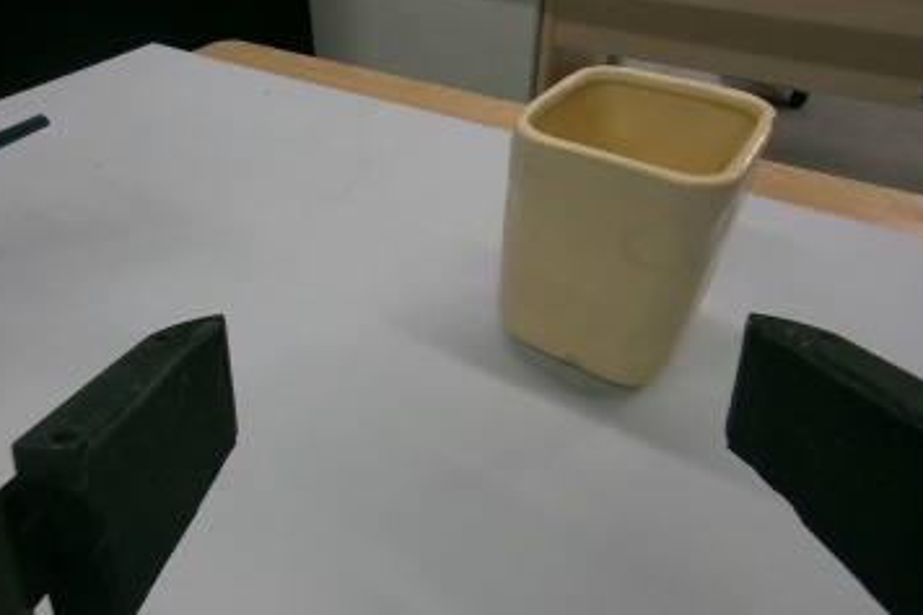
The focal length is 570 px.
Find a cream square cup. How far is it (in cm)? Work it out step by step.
Location: (639, 141)
Opposite edges: (549, 353), (664, 75)
Span in pixels = sqrt((664 - 549)^2 + (353 - 75)^2) = 301 px
Physical span ≈ 12.7 cm
Depth = focal length * physical span / span in pixels = 570 * 12.7 / 301 = 24.0 cm
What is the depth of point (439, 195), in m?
0.372
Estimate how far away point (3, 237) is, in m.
0.347
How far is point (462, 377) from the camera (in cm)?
25.8
